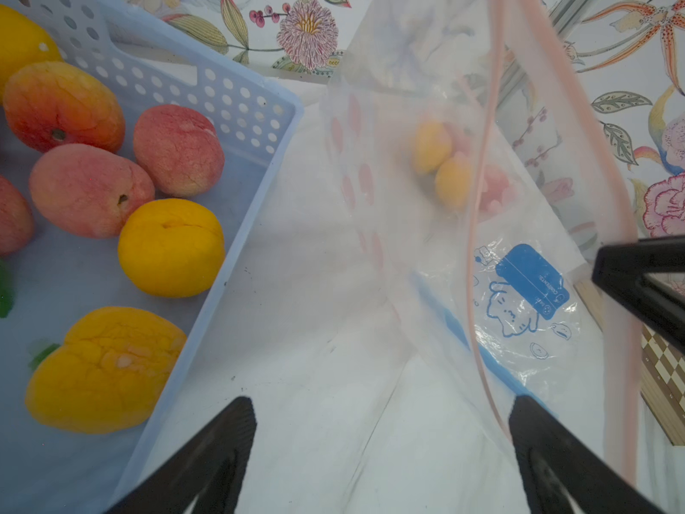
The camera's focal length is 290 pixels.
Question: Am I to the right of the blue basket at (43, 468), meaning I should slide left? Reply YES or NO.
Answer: YES.

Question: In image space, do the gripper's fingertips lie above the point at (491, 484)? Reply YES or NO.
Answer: YES.

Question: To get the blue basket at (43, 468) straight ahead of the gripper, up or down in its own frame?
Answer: Down.

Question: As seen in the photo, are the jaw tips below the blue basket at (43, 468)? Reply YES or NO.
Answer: NO.

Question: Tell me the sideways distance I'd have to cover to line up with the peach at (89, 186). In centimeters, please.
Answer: Left: 18.5 centimeters.

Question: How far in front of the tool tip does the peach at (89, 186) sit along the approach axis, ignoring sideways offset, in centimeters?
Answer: Approximately 11.6 centimeters.

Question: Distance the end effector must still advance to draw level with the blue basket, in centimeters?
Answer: Approximately 2.7 centimeters.

